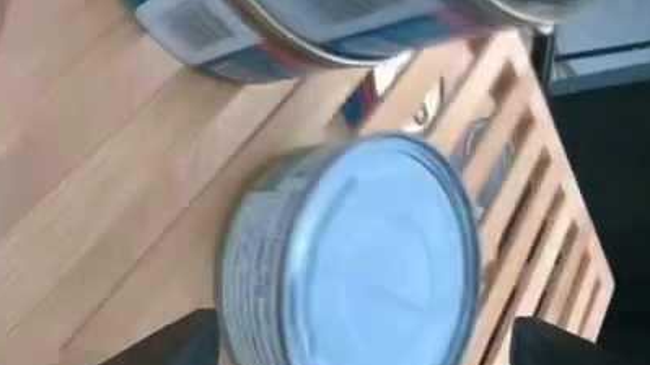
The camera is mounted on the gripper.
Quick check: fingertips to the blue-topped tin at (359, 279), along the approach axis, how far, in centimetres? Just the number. 3.2
